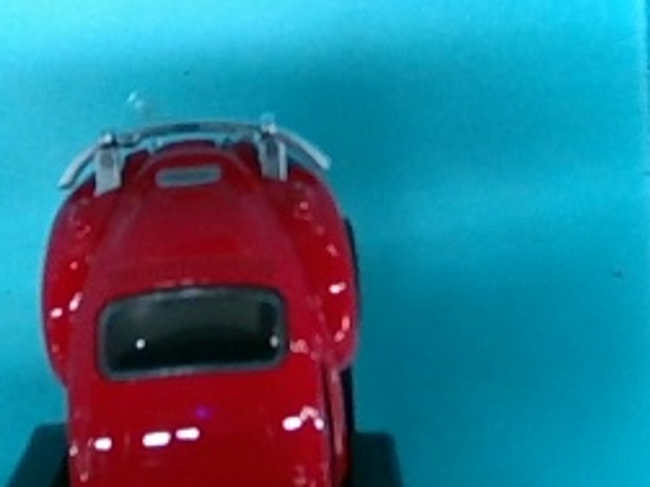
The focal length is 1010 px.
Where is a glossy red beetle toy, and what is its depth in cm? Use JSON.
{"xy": [203, 301], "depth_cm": 13.1}
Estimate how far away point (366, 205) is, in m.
0.217
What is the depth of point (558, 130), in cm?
21.6
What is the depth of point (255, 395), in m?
0.128
